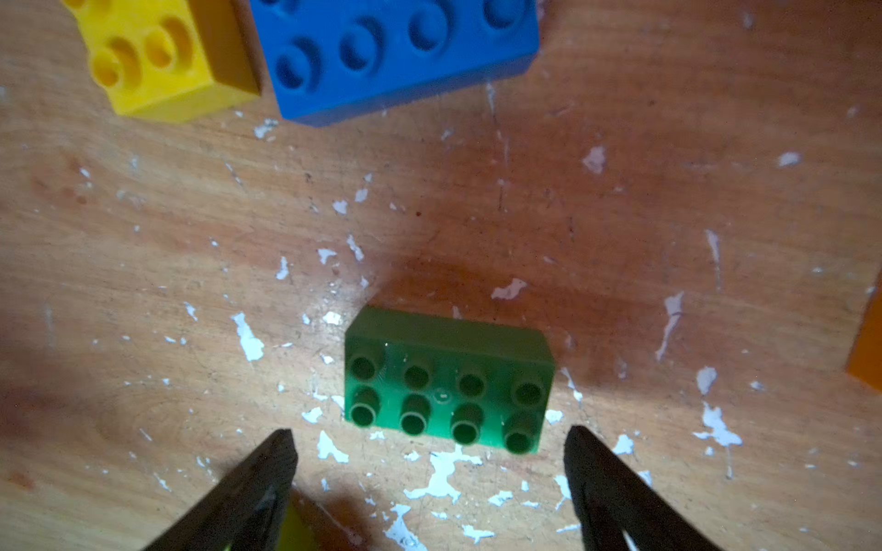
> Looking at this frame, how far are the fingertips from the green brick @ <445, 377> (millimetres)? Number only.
21
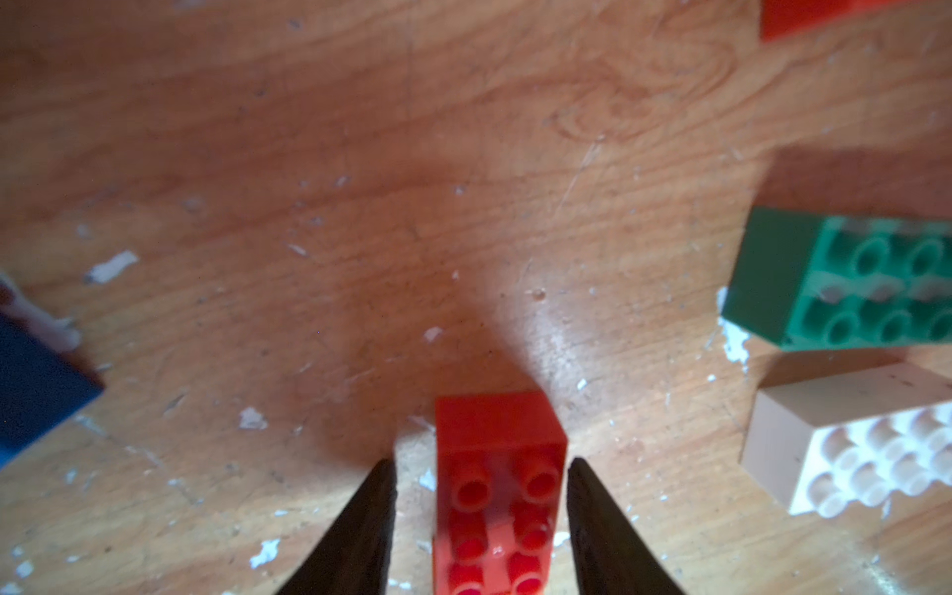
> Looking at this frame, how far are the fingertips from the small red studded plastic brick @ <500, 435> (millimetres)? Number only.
23
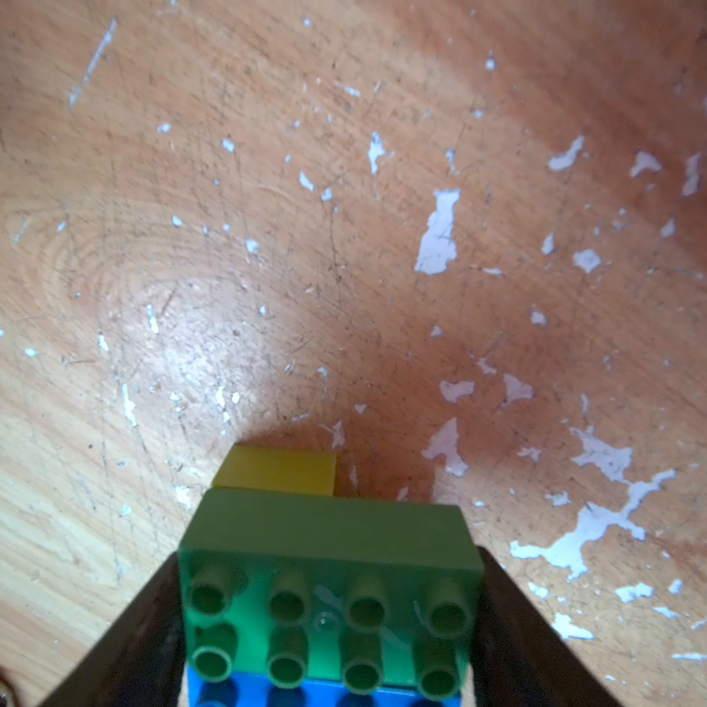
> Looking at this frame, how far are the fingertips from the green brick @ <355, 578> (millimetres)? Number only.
17
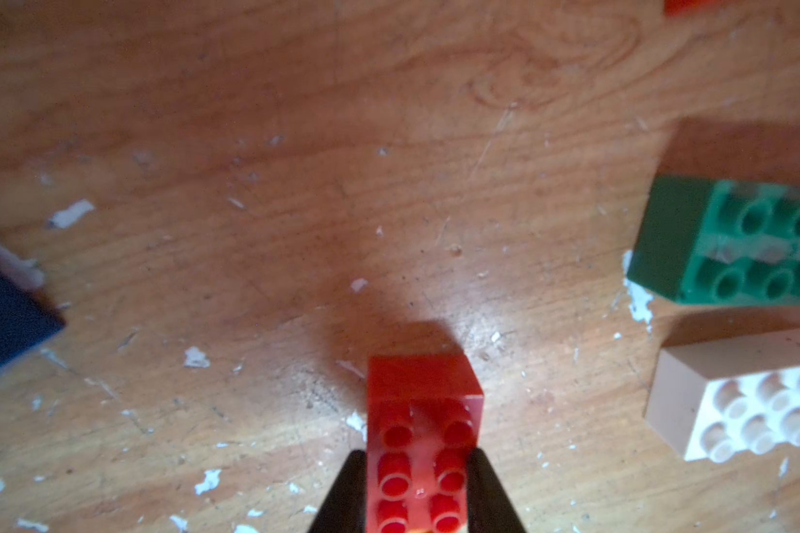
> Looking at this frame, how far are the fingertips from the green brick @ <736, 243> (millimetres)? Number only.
104
